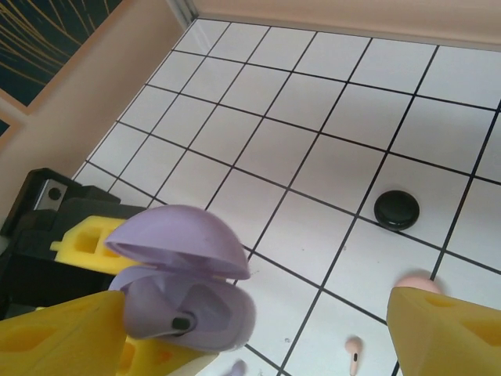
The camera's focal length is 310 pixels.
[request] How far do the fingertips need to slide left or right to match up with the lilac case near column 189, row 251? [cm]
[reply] 1.9 cm to the left
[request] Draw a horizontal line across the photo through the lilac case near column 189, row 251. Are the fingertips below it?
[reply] yes
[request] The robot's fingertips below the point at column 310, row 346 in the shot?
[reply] no
